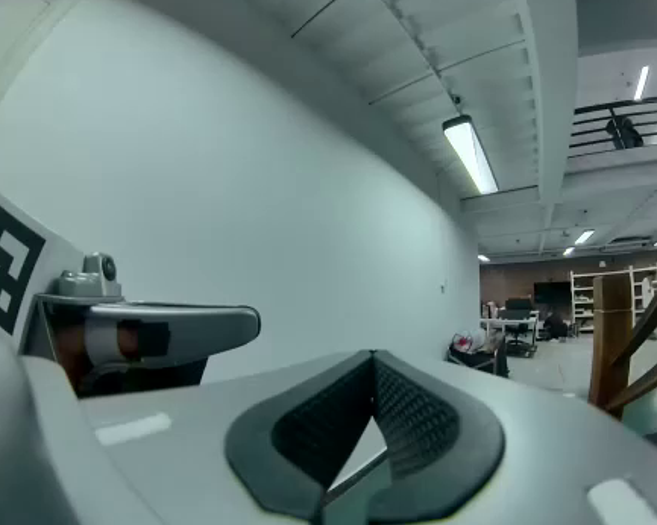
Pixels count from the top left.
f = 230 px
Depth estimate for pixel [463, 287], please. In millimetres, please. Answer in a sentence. Seen from the camera, pixel [463, 287] lies at a depth of 2567 mm.
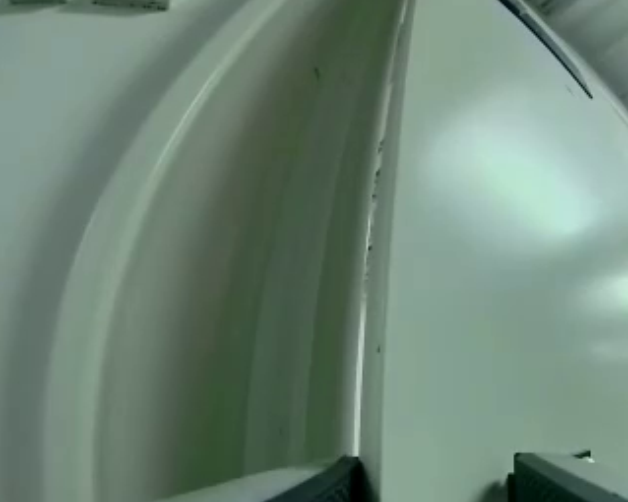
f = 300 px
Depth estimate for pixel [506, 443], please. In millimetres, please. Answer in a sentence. Seen from the camera, pixel [506, 443] lies at a depth of 73 mm.
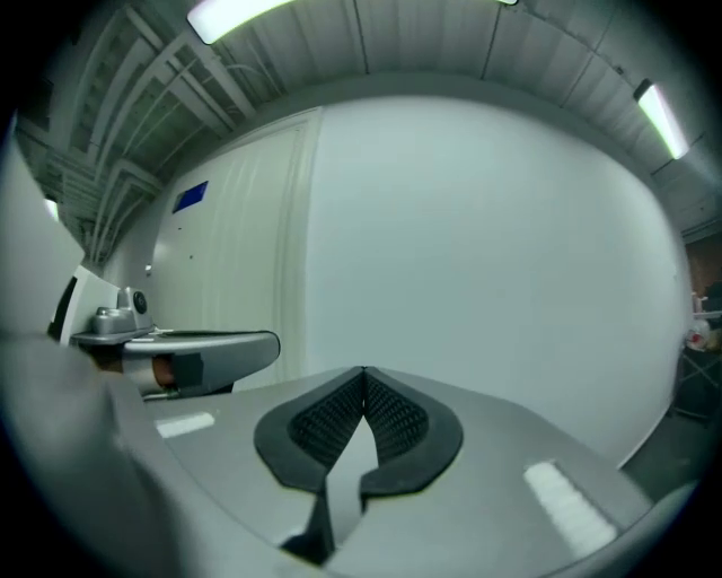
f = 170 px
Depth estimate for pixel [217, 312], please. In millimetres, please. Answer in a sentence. Seen from the camera, pixel [217, 312] lies at a depth of 498 mm.
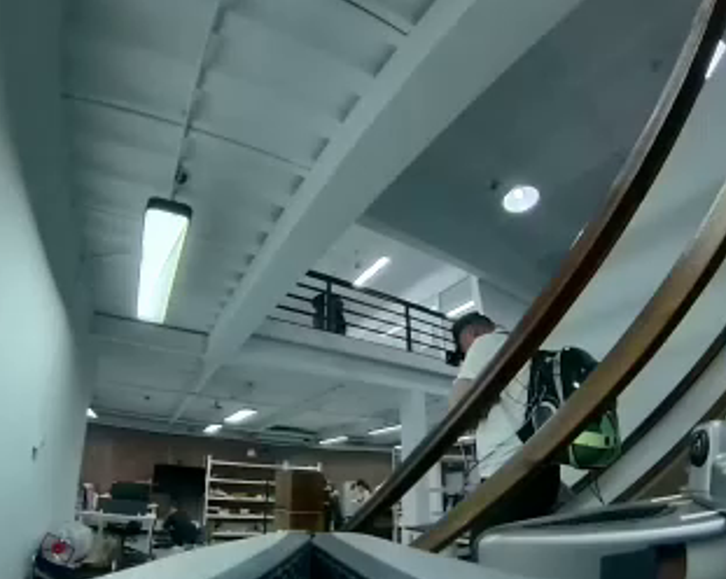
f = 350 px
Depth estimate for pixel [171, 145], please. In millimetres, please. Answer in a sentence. Seen from the camera, pixel [171, 145] lies at a depth of 1385 mm.
